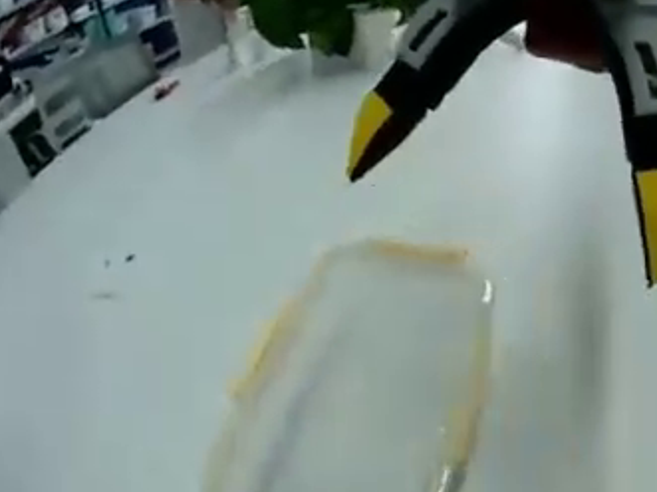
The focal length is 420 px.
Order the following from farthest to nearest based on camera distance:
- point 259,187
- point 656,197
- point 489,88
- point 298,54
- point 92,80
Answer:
1. point 92,80
2. point 298,54
3. point 489,88
4. point 259,187
5. point 656,197

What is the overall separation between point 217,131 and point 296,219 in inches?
12.52

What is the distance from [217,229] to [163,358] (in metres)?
0.158

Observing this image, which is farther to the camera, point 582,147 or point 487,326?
point 582,147

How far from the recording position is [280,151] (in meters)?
0.540

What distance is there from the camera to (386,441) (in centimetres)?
23.1

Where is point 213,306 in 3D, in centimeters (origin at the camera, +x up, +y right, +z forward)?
(-4.8, -10.0, 35.0)

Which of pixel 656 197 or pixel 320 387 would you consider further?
pixel 320 387

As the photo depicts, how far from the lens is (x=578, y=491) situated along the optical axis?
0.177m

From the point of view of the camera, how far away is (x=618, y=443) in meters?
0.189

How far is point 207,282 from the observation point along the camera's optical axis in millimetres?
376

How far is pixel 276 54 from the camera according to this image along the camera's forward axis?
97.3 cm

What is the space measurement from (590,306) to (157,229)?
449 millimetres

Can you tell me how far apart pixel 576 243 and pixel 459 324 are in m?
0.142

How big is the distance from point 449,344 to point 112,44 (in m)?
2.681

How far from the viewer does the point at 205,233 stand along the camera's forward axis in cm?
43.6

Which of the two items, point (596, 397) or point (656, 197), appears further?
point (596, 397)

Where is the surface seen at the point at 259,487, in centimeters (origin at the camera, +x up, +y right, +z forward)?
(-14.3, -4.9, 22.5)

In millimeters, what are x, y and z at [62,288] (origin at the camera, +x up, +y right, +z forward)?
(-35, -326, 435)

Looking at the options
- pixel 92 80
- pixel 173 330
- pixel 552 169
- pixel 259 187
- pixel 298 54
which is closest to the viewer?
pixel 173 330

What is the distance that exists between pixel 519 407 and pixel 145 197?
512mm

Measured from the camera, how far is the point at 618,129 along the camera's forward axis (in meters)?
0.470

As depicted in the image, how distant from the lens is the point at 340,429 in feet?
0.801
